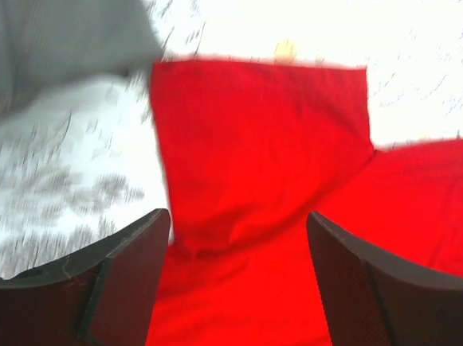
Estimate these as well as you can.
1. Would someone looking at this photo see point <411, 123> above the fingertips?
yes
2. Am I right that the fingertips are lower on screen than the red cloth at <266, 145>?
yes
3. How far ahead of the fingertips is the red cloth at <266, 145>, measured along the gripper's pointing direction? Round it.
approx. 8 cm
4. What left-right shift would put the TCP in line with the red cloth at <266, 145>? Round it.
right: 2 cm
